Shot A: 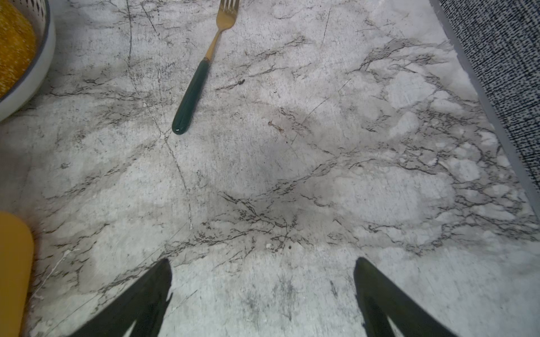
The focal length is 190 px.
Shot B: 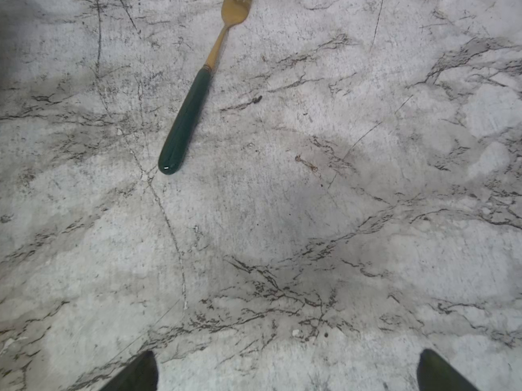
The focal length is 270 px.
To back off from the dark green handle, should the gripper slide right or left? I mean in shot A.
right
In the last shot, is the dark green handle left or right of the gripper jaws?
left
